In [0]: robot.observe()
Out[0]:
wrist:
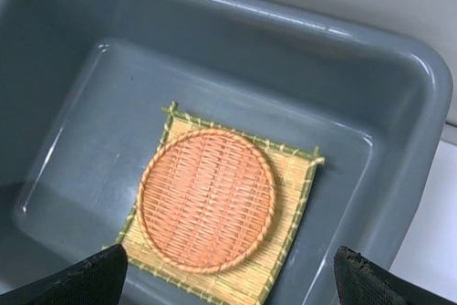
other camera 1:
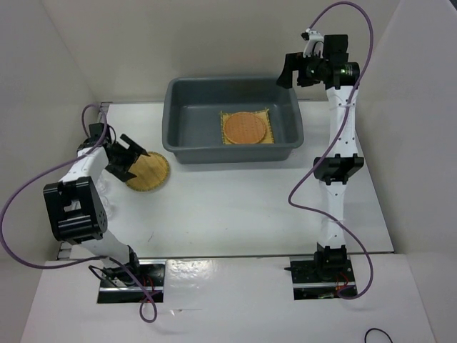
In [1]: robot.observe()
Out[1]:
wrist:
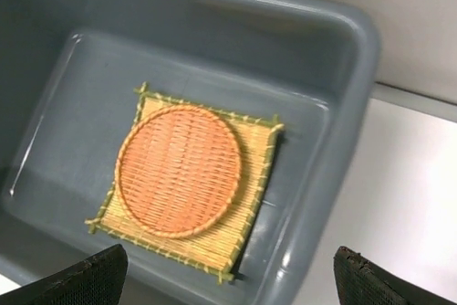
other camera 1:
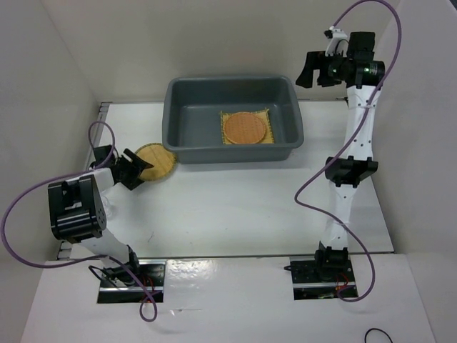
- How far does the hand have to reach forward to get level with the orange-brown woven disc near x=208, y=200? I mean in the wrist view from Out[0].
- ~20.2 cm
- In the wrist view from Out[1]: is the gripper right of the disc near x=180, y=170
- yes
